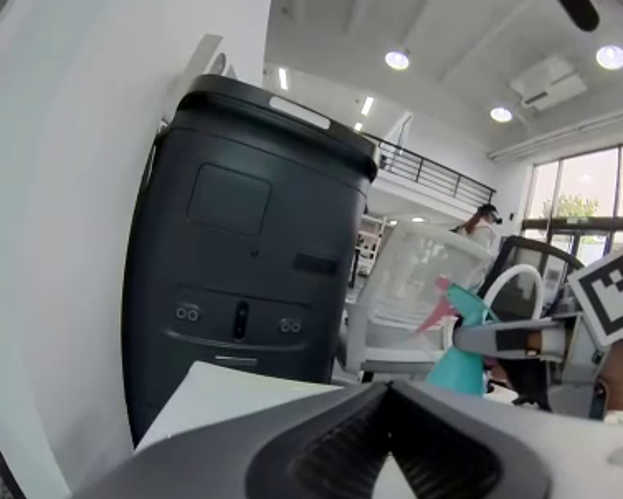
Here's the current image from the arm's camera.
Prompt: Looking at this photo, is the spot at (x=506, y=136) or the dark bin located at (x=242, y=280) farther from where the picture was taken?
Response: The spot at (x=506, y=136), it's more distant.

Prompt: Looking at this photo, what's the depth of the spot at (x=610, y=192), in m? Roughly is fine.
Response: The spot at (x=610, y=192) sits about 2.62 meters away.

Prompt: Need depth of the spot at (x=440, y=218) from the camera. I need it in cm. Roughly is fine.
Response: The depth is 612 centimeters.

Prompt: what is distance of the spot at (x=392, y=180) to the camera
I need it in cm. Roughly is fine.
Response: Roughly 605 centimeters.

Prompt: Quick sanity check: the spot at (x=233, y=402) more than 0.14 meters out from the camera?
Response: yes

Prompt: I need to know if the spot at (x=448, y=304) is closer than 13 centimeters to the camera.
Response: no

